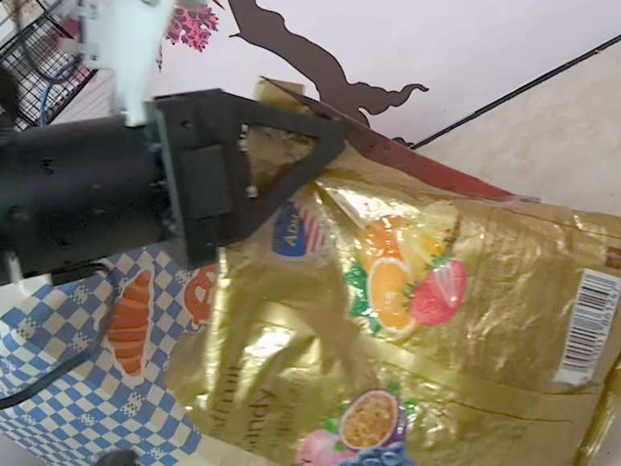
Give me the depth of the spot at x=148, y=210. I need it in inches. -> It's about 9.5 in away.
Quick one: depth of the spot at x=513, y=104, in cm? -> 65.4 cm from the camera.
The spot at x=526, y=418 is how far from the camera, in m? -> The depth is 0.287 m.
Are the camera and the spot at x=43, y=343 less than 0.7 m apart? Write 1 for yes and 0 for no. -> 1
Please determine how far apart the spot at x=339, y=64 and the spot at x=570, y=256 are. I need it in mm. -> Estimated: 546 mm.
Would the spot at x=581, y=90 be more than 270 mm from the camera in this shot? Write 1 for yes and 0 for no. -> 1
